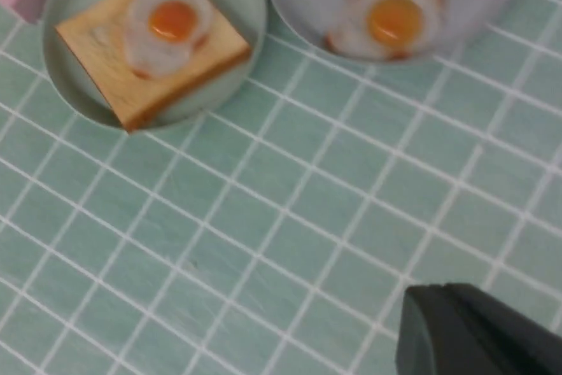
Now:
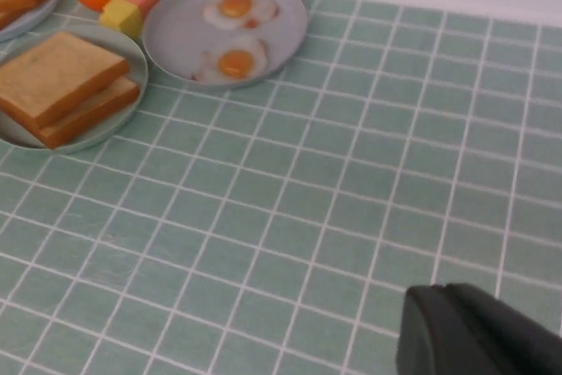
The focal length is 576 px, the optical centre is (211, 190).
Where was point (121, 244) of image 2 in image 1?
[204, 279]
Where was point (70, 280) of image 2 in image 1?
[142, 314]
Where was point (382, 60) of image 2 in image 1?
out of view
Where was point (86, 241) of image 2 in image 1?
[163, 265]
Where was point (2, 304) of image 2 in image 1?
[64, 327]
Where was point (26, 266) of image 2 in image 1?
[92, 282]
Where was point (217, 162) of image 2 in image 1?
[340, 183]
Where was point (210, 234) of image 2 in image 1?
[316, 290]
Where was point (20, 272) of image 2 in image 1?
[85, 289]
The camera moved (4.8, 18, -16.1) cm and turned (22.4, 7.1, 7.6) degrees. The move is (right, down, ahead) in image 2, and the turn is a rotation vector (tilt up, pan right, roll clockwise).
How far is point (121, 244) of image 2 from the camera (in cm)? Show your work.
Same point in image 1: (204, 279)
Lens distortion: small
With the camera's turn undone = (204, 279) rotated by (-22.4, -7.1, -7.6) degrees = (155, 546)
Disparity in y = 546 - 244 = 302 px
Pixels from centre = 546 - 190 = 356 px
Depth = (focal length * move down - pixels from centre * move ahead) / disparity = (576 * 18 - 356 * (-16.1)) / 302 = (10368 - (-5731.6)) / 302 = 16099.6 / 302 = 53.3 cm
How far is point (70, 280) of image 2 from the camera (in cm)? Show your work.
Same point in image 1: (142, 314)
Lens distortion: small
With the camera's turn undone = (142, 314) rotated by (-22.4, -7.1, -7.6) degrees = (85, 609)
Disparity in y = 609 - 280 = 329 px
Pixels from centre = 609 - 190 = 419 px
Depth = (focal length * move down - pixels from centre * move ahead) / disparity = (576 * 18 - 419 * (-16.1)) / 329 = (10368 - (-6745.9)) / 329 = 17113.9 / 329 = 52.0 cm
